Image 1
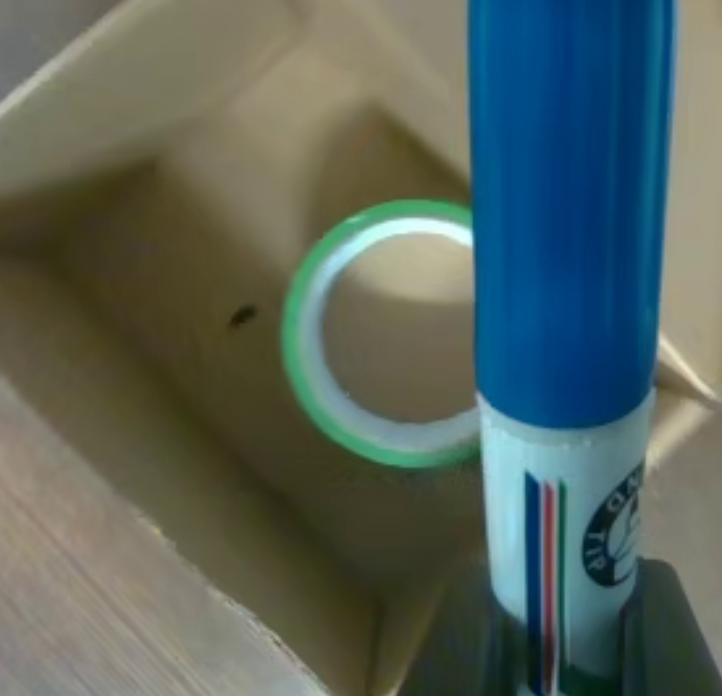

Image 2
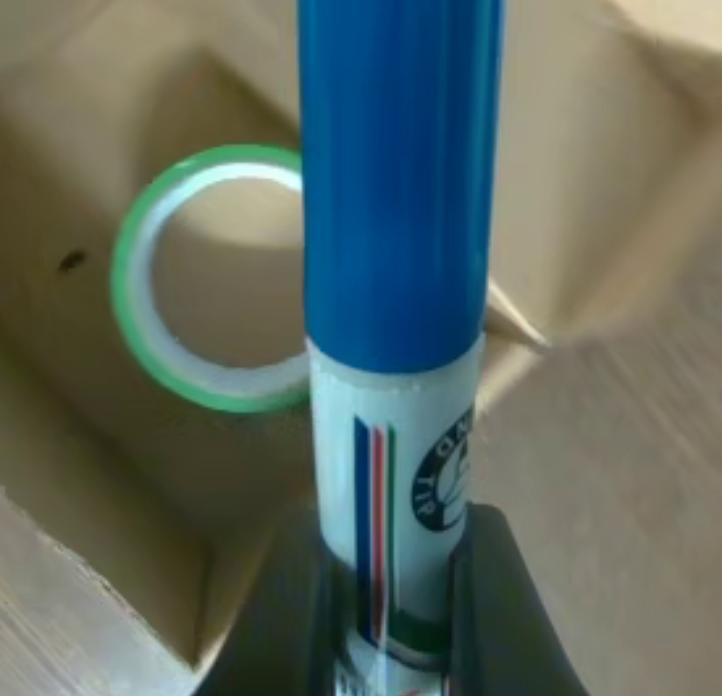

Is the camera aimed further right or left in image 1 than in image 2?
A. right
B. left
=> B
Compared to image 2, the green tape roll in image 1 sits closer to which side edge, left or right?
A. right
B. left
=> A
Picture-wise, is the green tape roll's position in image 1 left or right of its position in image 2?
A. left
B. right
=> B
